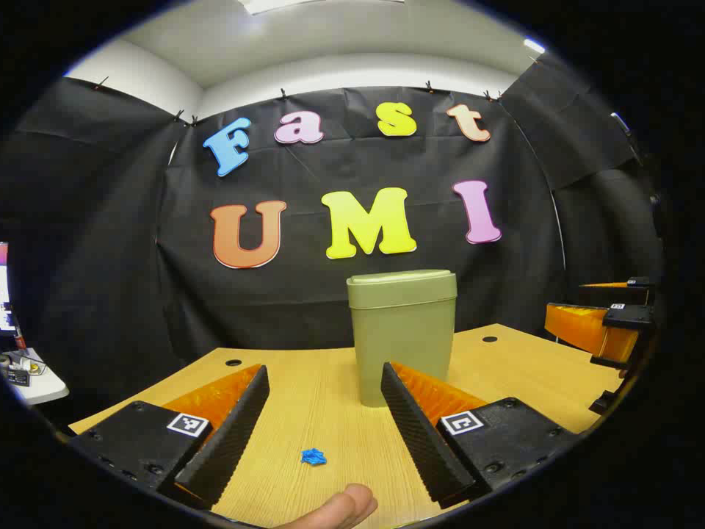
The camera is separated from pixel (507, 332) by 66.0 cm.
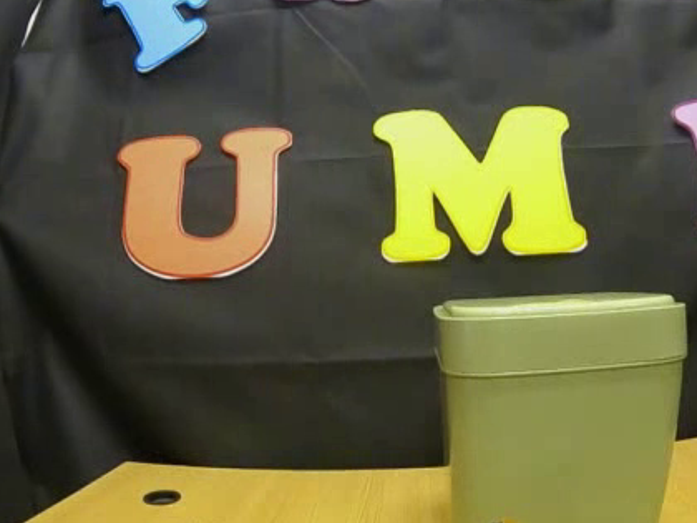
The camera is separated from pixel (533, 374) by 34.5 cm.
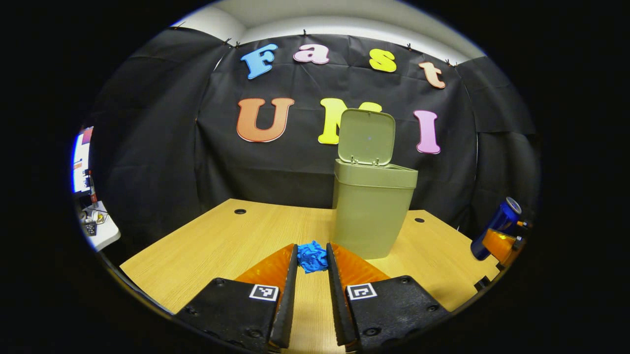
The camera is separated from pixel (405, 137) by 68.9 cm.
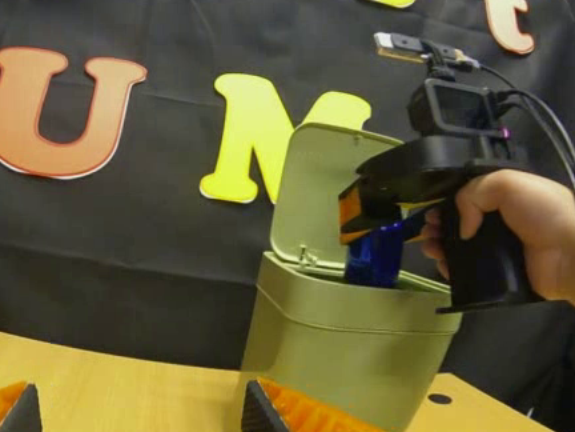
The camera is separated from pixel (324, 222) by 53.4 cm.
